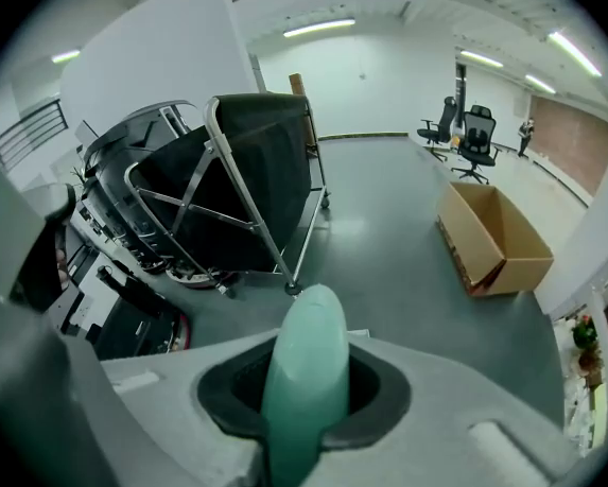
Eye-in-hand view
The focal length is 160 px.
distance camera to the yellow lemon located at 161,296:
Yellow lemon not visible.
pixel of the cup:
Cup not visible.
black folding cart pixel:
248,178
